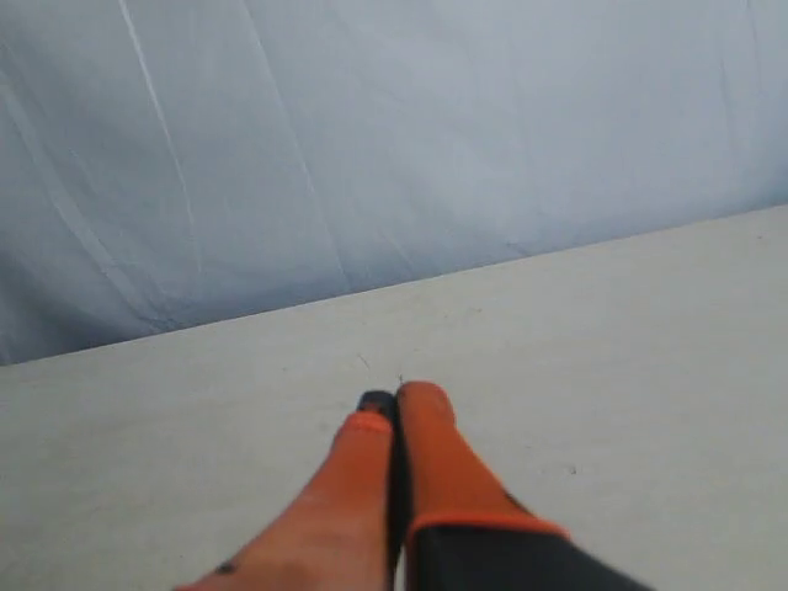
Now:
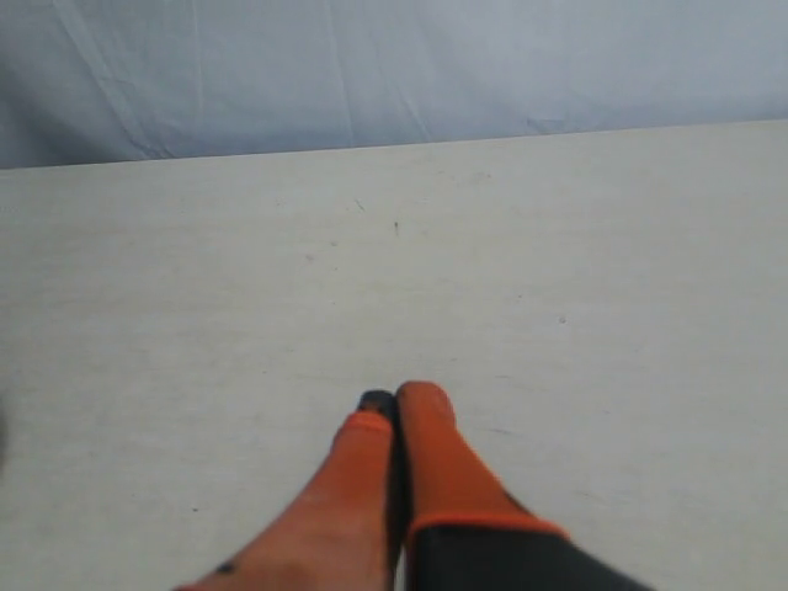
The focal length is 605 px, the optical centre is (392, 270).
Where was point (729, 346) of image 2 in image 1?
[734, 482]
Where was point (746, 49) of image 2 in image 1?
[695, 158]
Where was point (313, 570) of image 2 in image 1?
on the gripper
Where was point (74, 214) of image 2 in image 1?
[93, 407]
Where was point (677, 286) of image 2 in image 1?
[675, 418]
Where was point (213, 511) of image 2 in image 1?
out of view
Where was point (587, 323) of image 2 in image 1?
[598, 471]
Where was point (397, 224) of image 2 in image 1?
[401, 378]
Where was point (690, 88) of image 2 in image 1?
[650, 197]
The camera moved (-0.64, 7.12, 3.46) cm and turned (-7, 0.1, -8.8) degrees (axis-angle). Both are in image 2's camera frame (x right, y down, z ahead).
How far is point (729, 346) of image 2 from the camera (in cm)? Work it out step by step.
Same point in image 1: (734, 482)
Lens distortion: small
Without the rotation = (734, 482) rotated by (7, -0.1, 8.8) degrees = (690, 449)
Shift in y = 449 - 346 = 103 px
Pixels from centre = 449 - 270 = 179 px
Depth = (focal length × move down - pixels from centre × move ahead) / shift = (605 × 7.12 - 179 × 3.46) / 103 = (4307.6 - 619.34) / 103 = 3688.26 / 103 = 35.8 cm
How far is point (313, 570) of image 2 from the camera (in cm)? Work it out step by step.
Same point in image 1: it moves with the camera, so can't triangulate
Depth ≈ 6.2 cm
